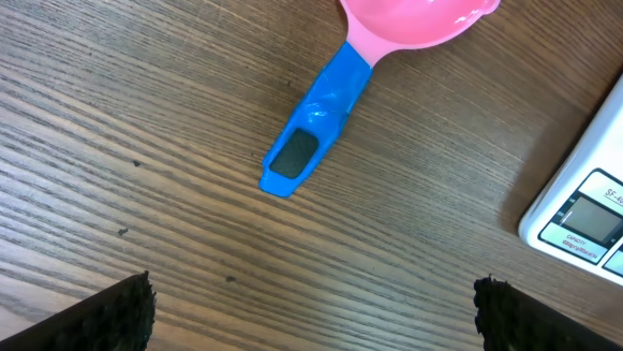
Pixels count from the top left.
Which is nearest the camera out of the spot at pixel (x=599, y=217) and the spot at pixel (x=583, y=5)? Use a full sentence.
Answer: In this photo, of the spot at pixel (x=599, y=217) and the spot at pixel (x=583, y=5), the one closer to the camera is the spot at pixel (x=583, y=5).
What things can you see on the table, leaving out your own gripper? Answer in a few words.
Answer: A pink and blue scoop, a white digital scale
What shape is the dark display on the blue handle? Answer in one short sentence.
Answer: It is roughly rectangular.
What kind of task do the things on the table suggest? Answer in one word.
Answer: Weighing
